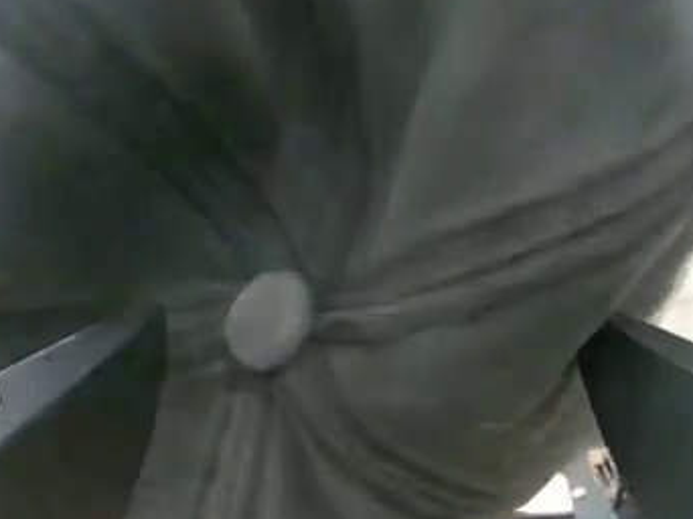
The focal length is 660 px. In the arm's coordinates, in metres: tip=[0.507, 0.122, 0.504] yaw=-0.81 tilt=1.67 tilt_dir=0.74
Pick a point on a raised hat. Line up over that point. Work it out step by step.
Raised hat: at (319, 228)
Spot straight below the gripper: (382, 347)
Error right in the picture ≈ -0.006 m
Error up in the picture ≈ -0.001 m
Picture right, in the arm's axes = (cos(yaw), sin(yaw)) = (cos(-0.81), sin(-0.81)) = (0.689, -0.724)
Picture up, in the arm's axes = (-sin(yaw), cos(yaw)) = (0.724, 0.689)
Move = error right * picture right + error up * picture up = -0.006 * (0.689, -0.724) + (-0.001) * (0.724, 0.689) = (-0.005, 0.004) m
Target = tip + move = (0.507, 0.122) + (-0.005, 0.004) = (0.502, 0.126) m
Distance to move = sqrt((-0.005)^2 + 0.004^2) = 0.006 m
Lined up to begin with (within 0.02 m)? 0.006 < 0.02, so yes
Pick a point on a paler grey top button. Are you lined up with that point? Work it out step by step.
Paler grey top button: at (262, 319)
Spot straight below the gripper: (382, 347)
Error right in the picture ≈ -0.018 m
Error up in the picture ≈ -0.004 m
Picture right, in the arm's axes = (cos(yaw), sin(yaw)) = (cos(-0.81), sin(-0.81)) = (0.689, -0.724)
Picture up, in the arm's axes = (-sin(yaw), cos(yaw)) = (0.724, 0.689)
Move = error right * picture right + error up * picture up = -0.018 * (0.689, -0.724) + (-0.004) * (0.724, 0.689) = (-0.015, 0.010) m
Target = tip + move = (0.507, 0.122) + (-0.015, 0.010) = (0.492, 0.132) m
Distance to move = sqrt((-0.015)^2 + 0.010^2) = 0.018 m
Lined up (within 0.02 m)? 0.018 < 0.02, so yes
